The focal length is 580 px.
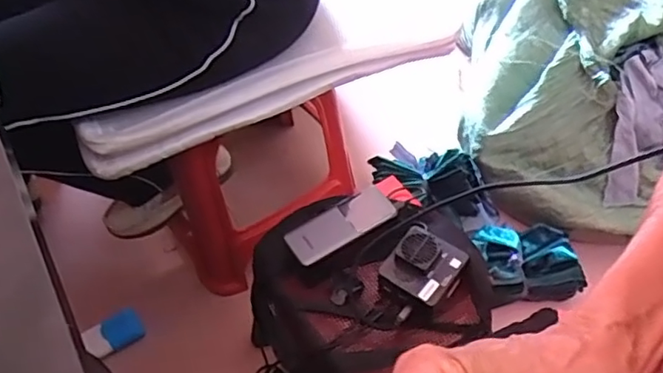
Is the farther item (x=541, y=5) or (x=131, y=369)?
(x=541, y=5)

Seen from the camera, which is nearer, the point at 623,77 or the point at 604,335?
the point at 604,335

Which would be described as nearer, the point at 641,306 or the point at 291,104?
the point at 641,306

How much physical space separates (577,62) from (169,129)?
2.386 ft

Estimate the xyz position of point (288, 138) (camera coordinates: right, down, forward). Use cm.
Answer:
(-9.8, -10.9, 132.0)

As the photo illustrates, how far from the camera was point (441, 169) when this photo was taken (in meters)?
1.085

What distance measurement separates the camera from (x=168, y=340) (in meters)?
1.020

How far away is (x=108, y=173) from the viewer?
70.4cm

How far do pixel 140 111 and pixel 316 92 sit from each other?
0.218 meters

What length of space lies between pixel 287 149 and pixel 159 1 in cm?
70.0

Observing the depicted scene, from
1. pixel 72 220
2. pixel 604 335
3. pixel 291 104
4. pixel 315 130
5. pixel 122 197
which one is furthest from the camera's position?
pixel 315 130

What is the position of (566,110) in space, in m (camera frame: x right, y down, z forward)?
(0.414, -0.134, 1.022)

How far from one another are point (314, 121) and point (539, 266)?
0.580 metres

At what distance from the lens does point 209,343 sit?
102.0cm

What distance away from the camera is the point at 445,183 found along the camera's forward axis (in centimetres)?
109.1

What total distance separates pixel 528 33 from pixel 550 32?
42mm

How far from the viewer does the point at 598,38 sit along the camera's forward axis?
40.85 inches

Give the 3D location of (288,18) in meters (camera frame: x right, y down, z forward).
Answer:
(-0.052, -0.201, 0.694)

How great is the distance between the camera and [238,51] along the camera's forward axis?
0.687 m

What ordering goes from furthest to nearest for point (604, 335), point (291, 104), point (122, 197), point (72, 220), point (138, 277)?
point (72, 220), point (138, 277), point (122, 197), point (291, 104), point (604, 335)

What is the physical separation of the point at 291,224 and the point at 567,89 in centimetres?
59.8

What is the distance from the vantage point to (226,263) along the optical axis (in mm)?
1019

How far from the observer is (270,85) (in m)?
0.714
